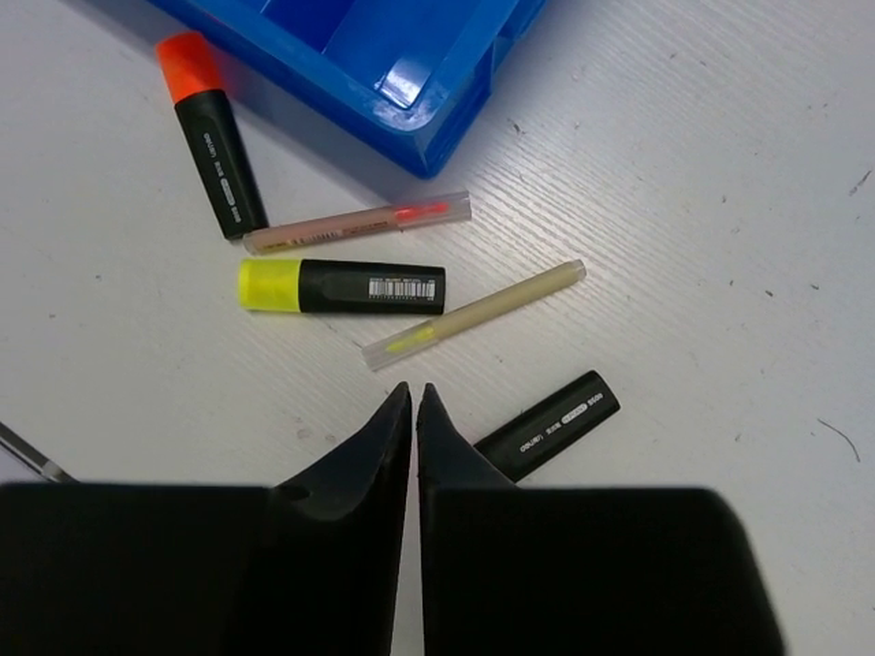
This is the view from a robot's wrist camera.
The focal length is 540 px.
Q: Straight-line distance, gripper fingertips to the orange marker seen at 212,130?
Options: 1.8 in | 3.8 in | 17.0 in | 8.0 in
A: 8.0 in
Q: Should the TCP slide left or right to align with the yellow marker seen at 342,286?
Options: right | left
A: left
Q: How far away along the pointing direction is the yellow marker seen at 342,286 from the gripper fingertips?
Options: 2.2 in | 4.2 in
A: 4.2 in
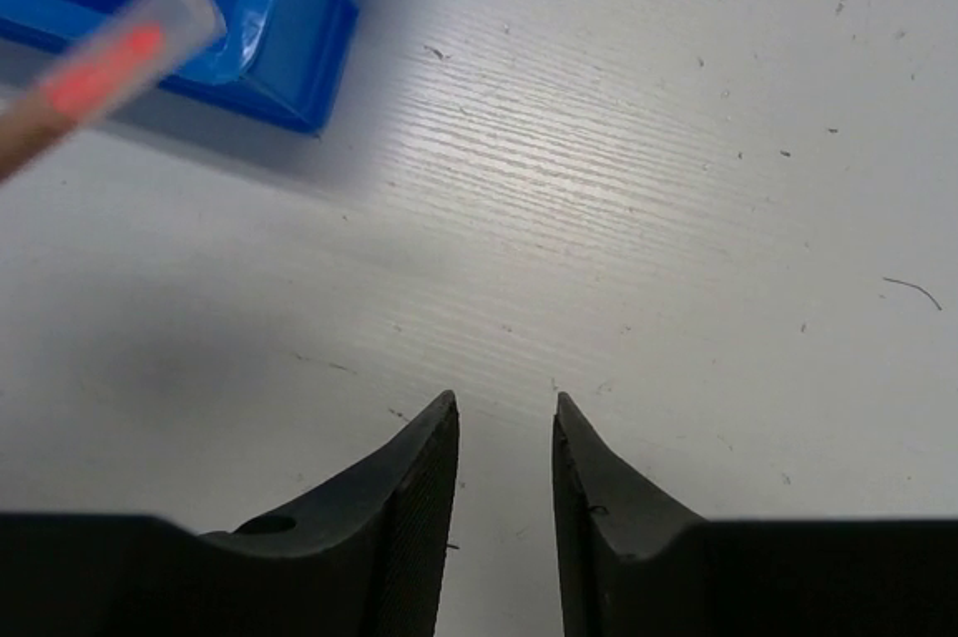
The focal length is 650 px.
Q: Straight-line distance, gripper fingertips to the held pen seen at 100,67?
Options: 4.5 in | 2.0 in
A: 4.5 in
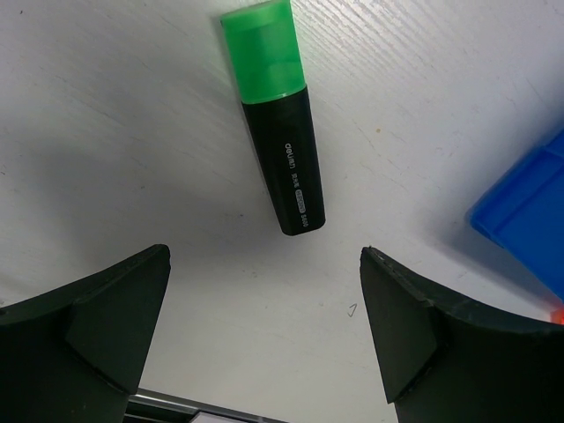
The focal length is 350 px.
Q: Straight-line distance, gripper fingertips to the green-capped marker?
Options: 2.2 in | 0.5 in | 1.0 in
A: 2.2 in
